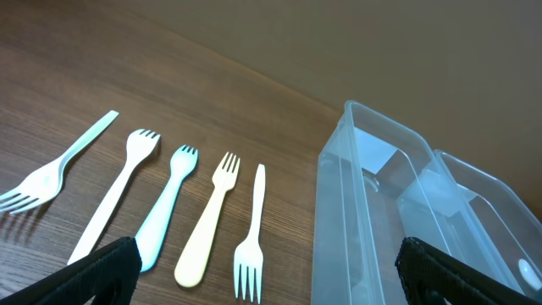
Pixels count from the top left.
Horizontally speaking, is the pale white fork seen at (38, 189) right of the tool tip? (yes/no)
no

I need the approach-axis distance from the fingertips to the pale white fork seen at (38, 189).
approximately 4.3 inches

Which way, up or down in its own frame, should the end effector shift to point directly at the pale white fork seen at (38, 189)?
down

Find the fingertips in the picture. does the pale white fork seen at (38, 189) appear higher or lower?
higher

